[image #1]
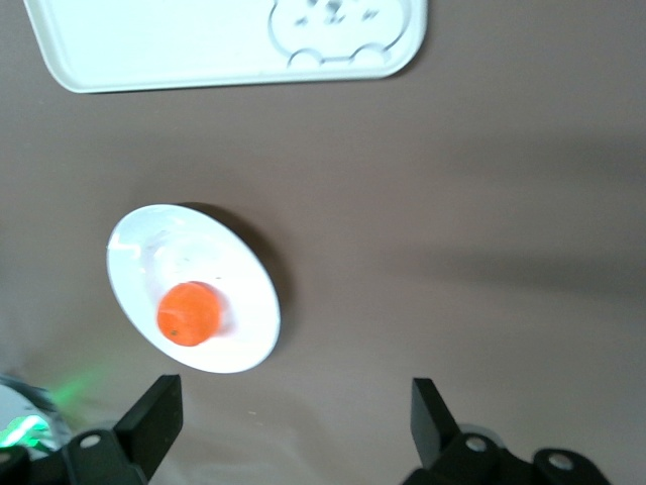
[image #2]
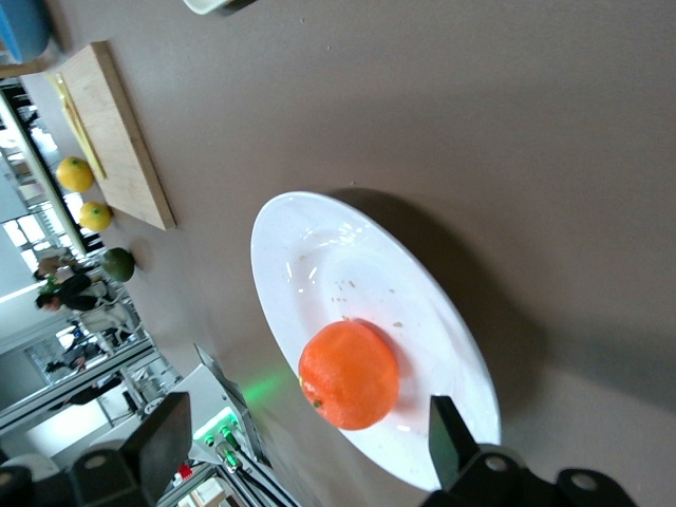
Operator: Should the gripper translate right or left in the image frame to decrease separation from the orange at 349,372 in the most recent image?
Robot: right
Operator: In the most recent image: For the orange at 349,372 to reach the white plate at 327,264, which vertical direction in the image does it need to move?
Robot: up
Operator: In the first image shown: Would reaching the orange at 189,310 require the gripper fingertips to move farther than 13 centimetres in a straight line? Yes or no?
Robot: yes
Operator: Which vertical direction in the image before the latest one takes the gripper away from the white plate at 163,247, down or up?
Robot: down
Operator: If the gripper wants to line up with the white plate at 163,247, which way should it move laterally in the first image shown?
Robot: left
